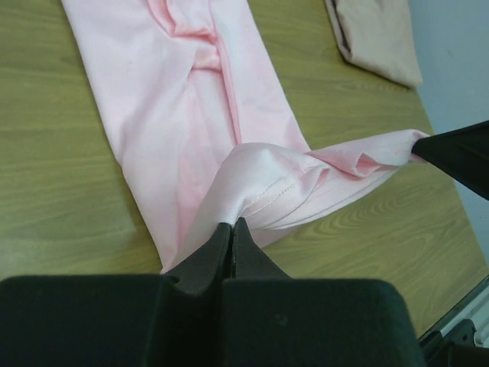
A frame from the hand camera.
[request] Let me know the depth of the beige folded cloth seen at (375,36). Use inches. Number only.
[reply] 22.2
